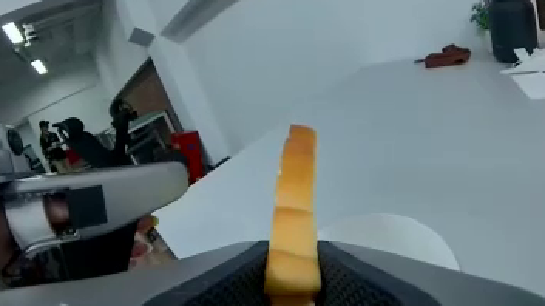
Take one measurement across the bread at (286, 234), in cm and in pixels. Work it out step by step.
True size ~ 2.1 cm
Edges: (270, 234), (315, 234)
Size in pixels = 315 - 270 = 45 px
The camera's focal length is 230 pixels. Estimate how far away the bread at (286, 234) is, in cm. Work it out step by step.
Distance = focal length * true size / size in pixels = 230 * 2.1 / 45 = 10.7 cm
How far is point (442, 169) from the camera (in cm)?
27.1
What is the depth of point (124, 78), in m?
3.240
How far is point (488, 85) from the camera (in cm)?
42.6
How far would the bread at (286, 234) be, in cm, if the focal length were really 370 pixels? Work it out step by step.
Distance = focal length * true size / size in pixels = 370 * 2.1 / 45 = 17.3 cm
